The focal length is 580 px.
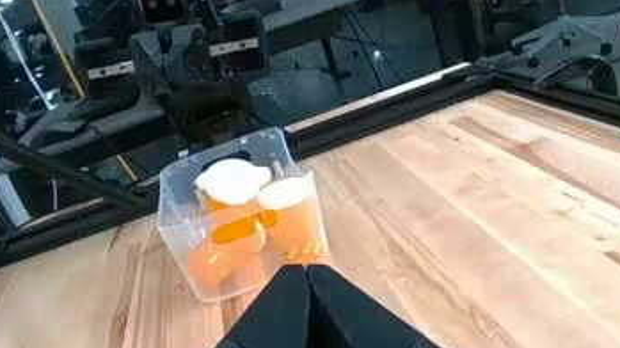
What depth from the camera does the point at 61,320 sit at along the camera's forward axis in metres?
0.538

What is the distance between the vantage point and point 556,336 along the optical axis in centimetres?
34.7

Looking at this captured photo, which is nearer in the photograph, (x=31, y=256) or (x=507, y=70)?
(x=31, y=256)

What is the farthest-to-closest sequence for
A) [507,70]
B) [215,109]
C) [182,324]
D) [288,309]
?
[507,70] > [215,109] > [182,324] > [288,309]

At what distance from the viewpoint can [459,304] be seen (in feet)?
1.311

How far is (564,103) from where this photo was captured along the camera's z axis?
2.180 ft

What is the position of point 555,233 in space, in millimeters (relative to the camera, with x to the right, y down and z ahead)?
(182, 45, 447)

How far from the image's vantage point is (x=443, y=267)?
1.461 ft

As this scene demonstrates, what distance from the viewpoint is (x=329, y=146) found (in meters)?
0.781

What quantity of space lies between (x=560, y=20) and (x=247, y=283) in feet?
13.637

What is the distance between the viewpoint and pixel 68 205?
0.863 metres

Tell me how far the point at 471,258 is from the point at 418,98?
0.418m

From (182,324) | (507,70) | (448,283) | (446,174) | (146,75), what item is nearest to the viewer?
(448,283)

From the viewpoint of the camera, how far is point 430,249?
0.474 meters

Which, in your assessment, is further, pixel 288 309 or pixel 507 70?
pixel 507 70

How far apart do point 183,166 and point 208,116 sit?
0.123 meters

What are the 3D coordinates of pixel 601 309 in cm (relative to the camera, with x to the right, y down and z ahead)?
(17.3, 8.2, 35.8)

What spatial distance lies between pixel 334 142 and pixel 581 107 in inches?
11.54

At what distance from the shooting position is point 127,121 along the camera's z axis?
1113 millimetres

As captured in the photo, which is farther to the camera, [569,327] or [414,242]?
[414,242]

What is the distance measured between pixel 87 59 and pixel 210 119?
0.208 m

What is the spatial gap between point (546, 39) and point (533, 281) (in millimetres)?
3810

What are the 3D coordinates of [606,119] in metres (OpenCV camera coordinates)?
(0.296, -0.054, 0.607)
